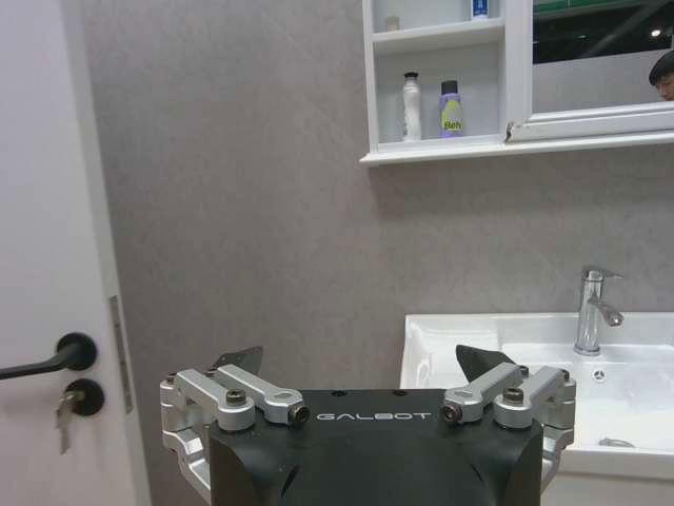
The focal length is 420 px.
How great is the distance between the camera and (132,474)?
1.956ft

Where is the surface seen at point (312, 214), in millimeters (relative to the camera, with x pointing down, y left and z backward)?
(-111, 65, -1052)

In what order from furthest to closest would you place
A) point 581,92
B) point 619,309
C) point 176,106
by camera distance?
point 176,106 > point 619,309 > point 581,92

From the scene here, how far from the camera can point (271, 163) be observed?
1.050 m

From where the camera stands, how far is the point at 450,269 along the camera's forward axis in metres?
1.011

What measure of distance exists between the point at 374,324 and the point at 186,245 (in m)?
0.546

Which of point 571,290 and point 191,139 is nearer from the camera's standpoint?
point 571,290

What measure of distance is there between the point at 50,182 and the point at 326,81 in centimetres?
66.0

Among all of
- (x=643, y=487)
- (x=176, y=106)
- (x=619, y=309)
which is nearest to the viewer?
(x=643, y=487)

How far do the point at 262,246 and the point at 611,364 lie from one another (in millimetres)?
843

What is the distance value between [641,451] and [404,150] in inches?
25.26

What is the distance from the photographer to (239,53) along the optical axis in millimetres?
1020

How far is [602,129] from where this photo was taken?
0.797 meters

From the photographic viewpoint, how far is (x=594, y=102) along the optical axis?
0.829 meters

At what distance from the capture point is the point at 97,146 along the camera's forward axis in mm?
502

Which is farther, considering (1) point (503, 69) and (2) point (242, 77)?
(2) point (242, 77)

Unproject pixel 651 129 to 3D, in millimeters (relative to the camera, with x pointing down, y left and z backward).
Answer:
(-245, -594, -781)

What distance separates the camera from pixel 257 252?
3.592 ft

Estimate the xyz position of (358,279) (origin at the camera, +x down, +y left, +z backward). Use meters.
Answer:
(0.054, -0.052, -1.058)

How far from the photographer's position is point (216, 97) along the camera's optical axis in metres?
1.048

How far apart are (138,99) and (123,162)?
0.563 feet

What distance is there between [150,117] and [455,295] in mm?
911

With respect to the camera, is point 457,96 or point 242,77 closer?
point 457,96
